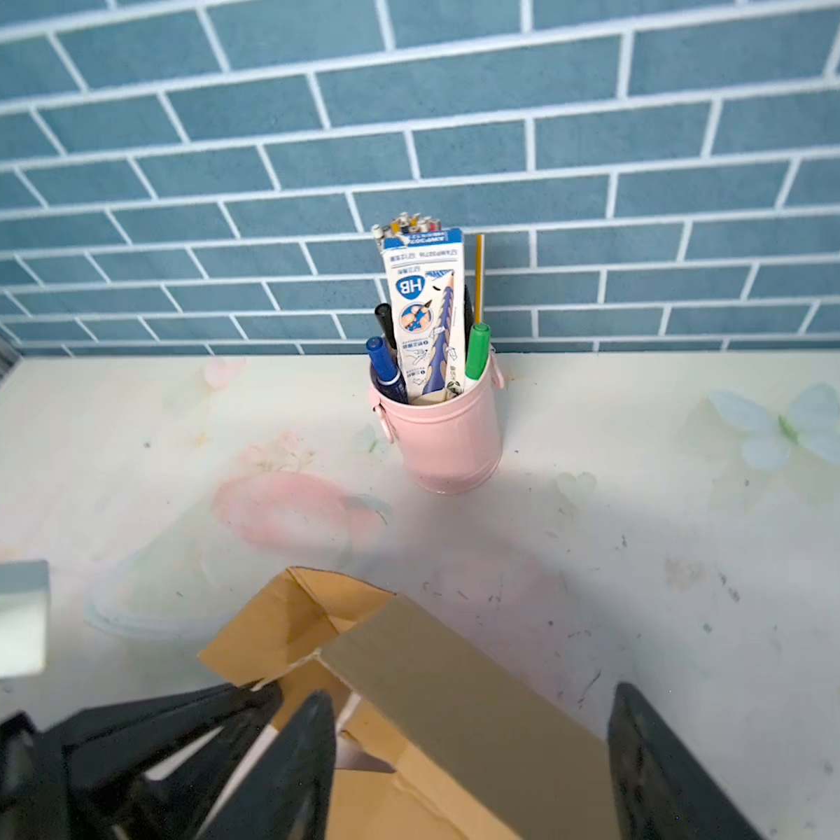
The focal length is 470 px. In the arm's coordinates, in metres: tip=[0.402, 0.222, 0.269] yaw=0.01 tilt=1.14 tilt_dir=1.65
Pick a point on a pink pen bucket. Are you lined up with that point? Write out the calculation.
Pink pen bucket: pixel (446, 435)
Spot straight below the gripper: (525, 797)
Offset right in the picture ≈ -0.037 m
Offset up in the picture ≈ 0.208 m
Picture right, in the arm's axes = (cos(yaw), sin(yaw)) = (cos(0.01), sin(0.01)) = (1.000, 0.010)
Picture up, in the arm's axes = (-sin(yaw), cos(yaw)) = (-0.010, 1.000)
Move = offset right * picture right + offset up * picture up = -0.037 * (1.000, 0.010) + 0.208 * (-0.010, 1.000) = (-0.039, 0.208) m
Target = tip + move = (0.402, 0.222) + (-0.039, 0.208) = (0.363, 0.430) m
Distance to move = sqrt((-0.039)^2 + 0.208^2) = 0.212 m
Lined up (within 0.02 m)? 0.212 >= 0.02, so no
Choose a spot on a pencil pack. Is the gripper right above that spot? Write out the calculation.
Pencil pack: pixel (422, 257)
Spot straight below the gripper: (525, 797)
Offset right in the picture ≈ -0.031 m
Offset up in the picture ≈ 0.246 m
Picture right, in the arm's axes = (cos(yaw), sin(yaw)) = (cos(0.01), sin(0.01)) = (1.000, 0.010)
Picture up, in the arm's axes = (-sin(yaw), cos(yaw)) = (-0.010, 1.000)
Move = offset right * picture right + offset up * picture up = -0.031 * (1.000, 0.010) + 0.246 * (-0.010, 1.000) = (-0.033, 0.246) m
Target = tip + move = (0.402, 0.222) + (-0.033, 0.246) = (0.369, 0.468) m
Distance to move = sqrt((-0.033)^2 + 0.246^2) = 0.248 m
Lined up (within 0.02 m)? 0.248 >= 0.02, so no
